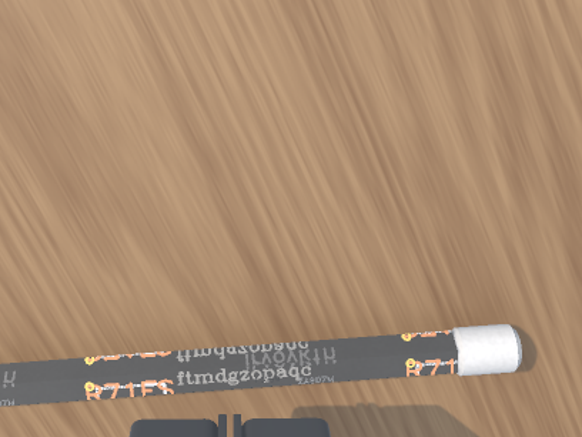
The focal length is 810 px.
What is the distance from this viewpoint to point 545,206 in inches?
5.63

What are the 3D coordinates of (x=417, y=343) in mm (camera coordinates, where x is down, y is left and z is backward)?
(21, -22, -142)

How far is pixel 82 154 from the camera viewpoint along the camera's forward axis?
133 millimetres

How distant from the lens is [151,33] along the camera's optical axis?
0.13 metres

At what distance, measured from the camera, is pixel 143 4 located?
0.13 m

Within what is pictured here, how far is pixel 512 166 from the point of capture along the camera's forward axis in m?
0.14

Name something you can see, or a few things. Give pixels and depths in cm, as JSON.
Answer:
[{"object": "pencil", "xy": [226, 369], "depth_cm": 13.9}]

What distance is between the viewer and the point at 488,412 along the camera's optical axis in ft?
0.51

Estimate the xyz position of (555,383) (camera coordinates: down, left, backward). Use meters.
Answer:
(0.030, -0.048, -0.154)

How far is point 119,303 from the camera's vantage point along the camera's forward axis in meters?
0.14

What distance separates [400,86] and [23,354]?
0.08 metres

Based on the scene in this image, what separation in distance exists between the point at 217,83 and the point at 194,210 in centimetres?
2.2

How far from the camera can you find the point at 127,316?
14.3 centimetres
